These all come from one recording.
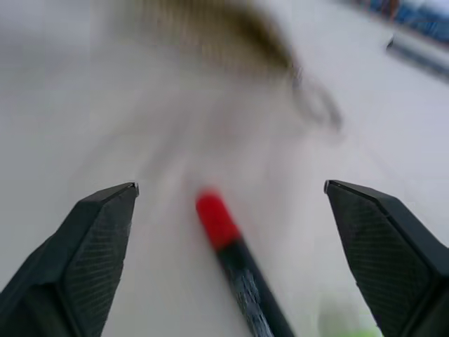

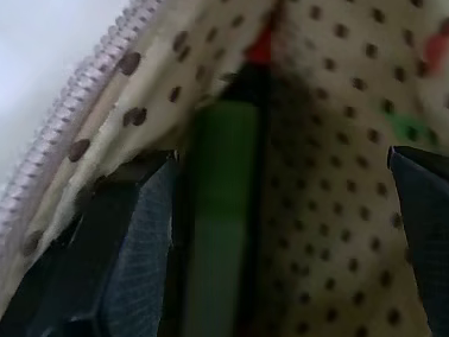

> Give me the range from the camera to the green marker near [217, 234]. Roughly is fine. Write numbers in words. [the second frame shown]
Thirteen centimetres.
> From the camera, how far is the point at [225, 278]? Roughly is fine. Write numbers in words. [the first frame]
Fifteen centimetres.
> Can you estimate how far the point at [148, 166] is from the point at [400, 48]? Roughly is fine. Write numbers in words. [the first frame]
Forty-one centimetres.
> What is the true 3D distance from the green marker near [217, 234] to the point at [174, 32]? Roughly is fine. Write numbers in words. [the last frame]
Seven centimetres.
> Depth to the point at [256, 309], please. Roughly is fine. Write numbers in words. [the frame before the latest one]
Fourteen centimetres.
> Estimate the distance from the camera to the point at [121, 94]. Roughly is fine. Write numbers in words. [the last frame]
Eight centimetres.
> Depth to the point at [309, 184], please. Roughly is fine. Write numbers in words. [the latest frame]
Fifteen centimetres.
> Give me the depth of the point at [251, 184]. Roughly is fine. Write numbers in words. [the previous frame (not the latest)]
Eighteen centimetres.
